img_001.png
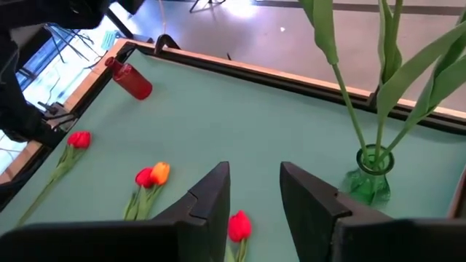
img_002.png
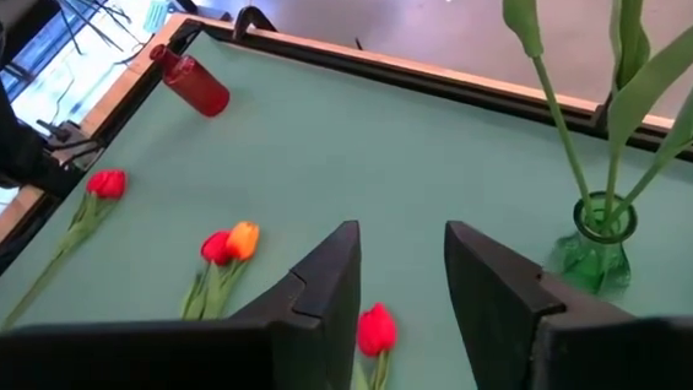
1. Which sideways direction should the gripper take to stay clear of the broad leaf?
left
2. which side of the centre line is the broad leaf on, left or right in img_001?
right
